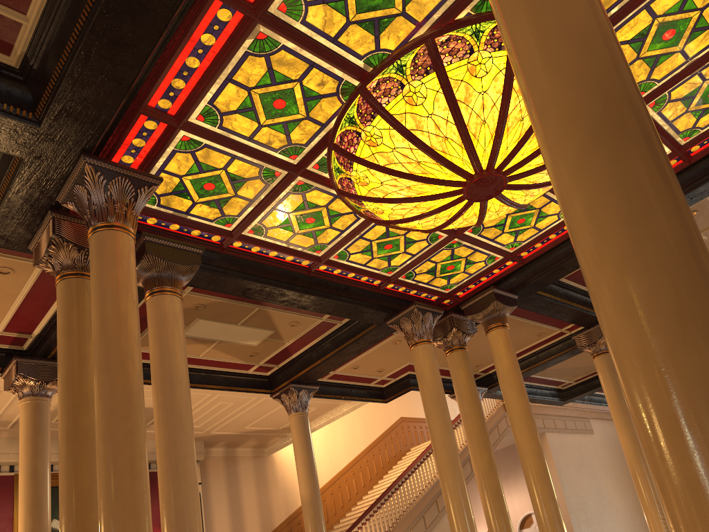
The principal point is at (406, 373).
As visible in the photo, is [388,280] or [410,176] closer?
[410,176]

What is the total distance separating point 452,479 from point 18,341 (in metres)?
6.15

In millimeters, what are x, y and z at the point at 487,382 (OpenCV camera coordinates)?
(2003, 203, 14020)

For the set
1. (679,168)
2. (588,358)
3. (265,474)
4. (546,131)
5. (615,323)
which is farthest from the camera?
(265,474)

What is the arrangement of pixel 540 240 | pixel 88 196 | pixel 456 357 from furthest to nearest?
pixel 456 357 → pixel 540 240 → pixel 88 196

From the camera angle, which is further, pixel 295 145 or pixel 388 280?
pixel 388 280

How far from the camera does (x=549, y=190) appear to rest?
23.5ft

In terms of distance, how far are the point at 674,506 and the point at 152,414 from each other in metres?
11.9

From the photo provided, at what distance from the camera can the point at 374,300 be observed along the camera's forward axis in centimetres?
876

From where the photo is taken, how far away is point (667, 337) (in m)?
1.61

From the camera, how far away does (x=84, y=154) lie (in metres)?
4.87

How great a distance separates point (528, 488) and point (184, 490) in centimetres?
472

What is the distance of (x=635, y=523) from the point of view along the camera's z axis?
21.5 m

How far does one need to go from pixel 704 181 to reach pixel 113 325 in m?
6.86

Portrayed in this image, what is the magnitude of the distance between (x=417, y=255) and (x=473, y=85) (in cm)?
324

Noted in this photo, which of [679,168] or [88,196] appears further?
[679,168]

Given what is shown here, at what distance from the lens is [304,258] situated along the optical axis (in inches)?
296

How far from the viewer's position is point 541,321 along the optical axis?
11514 millimetres

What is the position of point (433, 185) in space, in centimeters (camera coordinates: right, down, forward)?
(28, -184, 591)

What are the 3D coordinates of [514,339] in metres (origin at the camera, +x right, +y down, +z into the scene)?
(2.25, -0.68, 12.13)

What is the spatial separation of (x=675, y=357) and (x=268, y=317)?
25.9 ft

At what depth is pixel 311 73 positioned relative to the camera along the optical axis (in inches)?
197

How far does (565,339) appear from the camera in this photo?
497 inches
